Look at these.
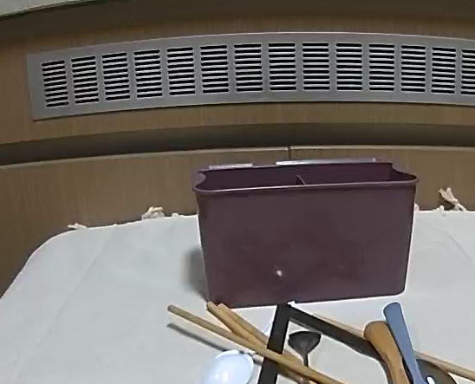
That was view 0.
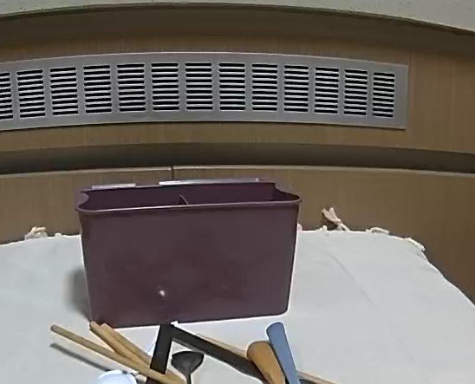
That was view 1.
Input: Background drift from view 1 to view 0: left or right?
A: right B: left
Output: A
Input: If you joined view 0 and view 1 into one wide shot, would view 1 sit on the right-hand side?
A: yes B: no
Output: A
